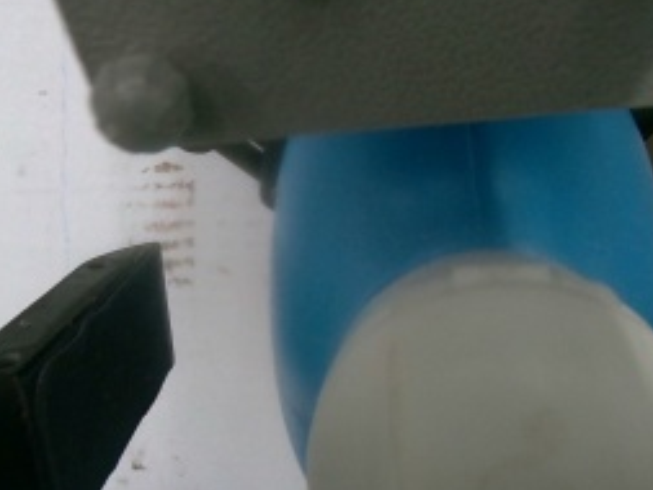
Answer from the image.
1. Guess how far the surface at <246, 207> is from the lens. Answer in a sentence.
The depth is 324 millimeters.
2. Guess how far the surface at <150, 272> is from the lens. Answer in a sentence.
The depth is 98 millimeters.
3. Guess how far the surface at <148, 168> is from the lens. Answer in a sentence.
The depth is 327 millimeters.
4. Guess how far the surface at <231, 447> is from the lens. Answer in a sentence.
The depth is 339 millimeters.
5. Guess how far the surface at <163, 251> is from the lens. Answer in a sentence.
The depth is 331 millimeters.
